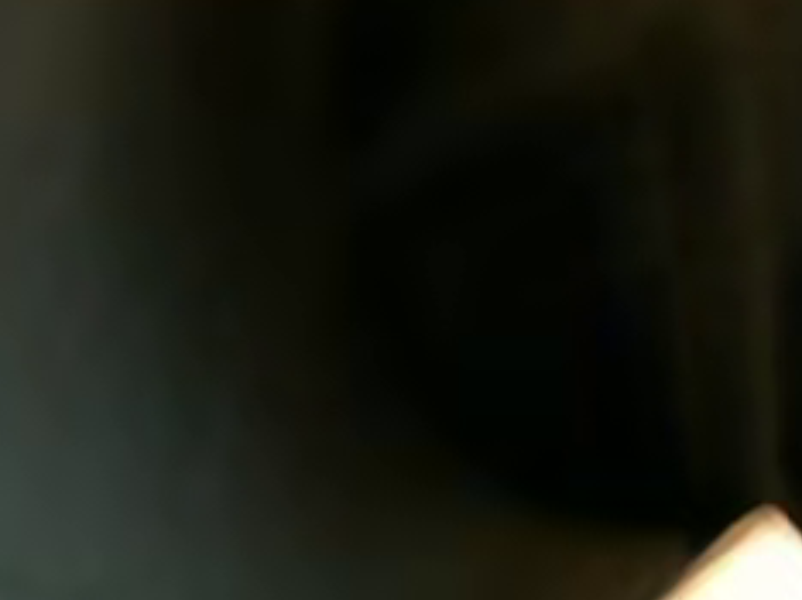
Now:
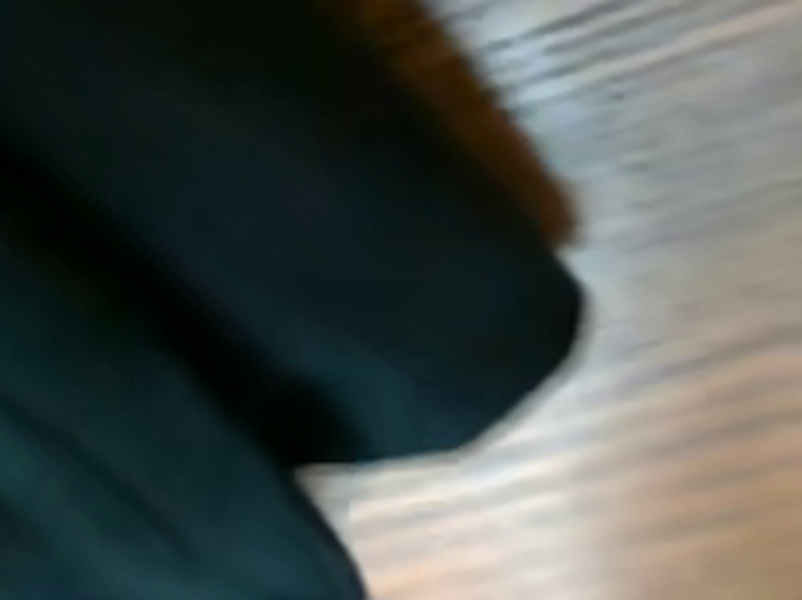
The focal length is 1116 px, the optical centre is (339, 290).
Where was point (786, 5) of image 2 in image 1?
out of view
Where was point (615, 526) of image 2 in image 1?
out of view
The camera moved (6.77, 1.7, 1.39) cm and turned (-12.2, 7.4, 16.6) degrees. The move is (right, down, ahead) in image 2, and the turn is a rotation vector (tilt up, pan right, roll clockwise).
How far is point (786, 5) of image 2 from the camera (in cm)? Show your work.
Match in image 1: out of view, so can't triangulate
Depth by eye ~ 11.9 cm
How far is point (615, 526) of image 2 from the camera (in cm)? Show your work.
Match in image 1: out of view, so can't triangulate
Depth by eye ~ 18.4 cm
